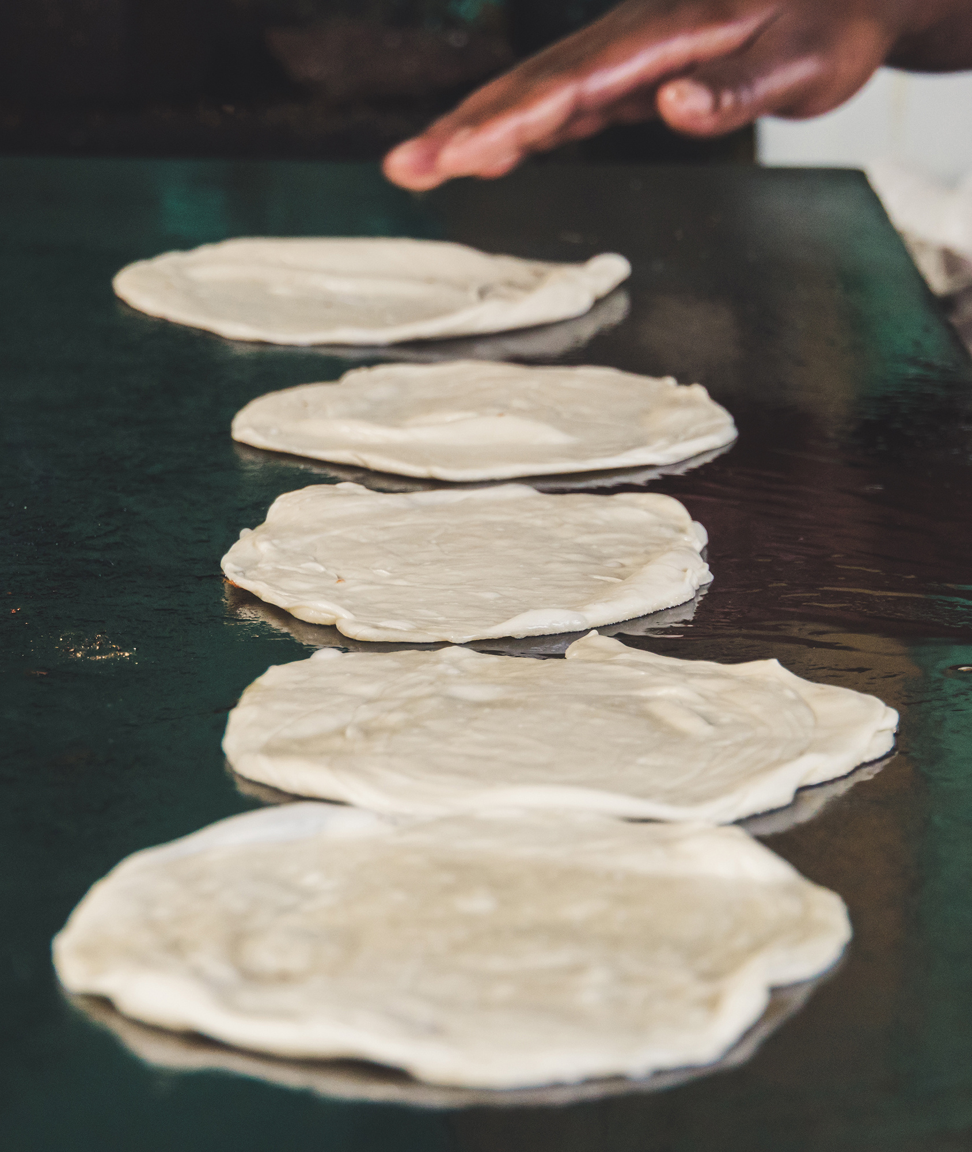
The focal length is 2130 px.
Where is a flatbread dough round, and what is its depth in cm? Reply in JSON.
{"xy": [451, 940], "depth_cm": 51.5}
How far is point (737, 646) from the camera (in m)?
0.68
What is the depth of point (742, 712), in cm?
62.1
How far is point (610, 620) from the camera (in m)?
0.70
